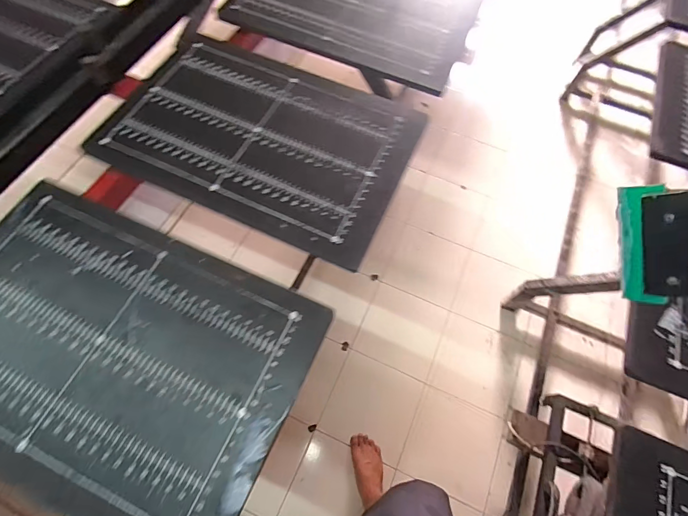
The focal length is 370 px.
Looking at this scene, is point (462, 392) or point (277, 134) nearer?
point (277, 134)

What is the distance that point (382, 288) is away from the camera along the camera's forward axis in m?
1.57

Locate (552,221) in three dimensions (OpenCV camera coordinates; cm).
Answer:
(96.6, -17.0, 170.9)

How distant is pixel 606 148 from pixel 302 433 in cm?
217.5

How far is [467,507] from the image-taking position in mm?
1246

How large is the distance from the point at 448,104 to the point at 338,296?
135.9 centimetres

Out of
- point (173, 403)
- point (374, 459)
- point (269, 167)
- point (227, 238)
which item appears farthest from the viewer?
point (227, 238)

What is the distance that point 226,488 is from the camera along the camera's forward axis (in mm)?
498

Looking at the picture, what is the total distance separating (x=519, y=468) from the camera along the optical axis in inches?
47.22

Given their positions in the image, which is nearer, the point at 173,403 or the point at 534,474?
the point at 173,403

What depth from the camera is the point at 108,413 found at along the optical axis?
0.54 m

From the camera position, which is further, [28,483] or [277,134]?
[28,483]

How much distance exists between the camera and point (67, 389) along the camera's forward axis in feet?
1.79

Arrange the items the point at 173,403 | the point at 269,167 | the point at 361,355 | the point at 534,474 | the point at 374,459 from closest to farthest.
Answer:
the point at 173,403 < the point at 269,167 < the point at 534,474 < the point at 374,459 < the point at 361,355

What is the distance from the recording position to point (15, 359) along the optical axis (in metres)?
0.56

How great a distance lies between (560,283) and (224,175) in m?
1.19

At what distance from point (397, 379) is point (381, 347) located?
134 millimetres

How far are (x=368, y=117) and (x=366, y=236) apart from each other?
0.28 meters

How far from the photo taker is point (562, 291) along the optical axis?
131.6cm

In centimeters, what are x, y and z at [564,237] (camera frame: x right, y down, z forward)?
(97.8, -9.2, 163.5)

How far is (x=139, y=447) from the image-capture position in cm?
51.6

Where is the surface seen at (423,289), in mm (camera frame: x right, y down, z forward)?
(343, 134, 1586)

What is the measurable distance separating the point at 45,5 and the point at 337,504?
5.665ft
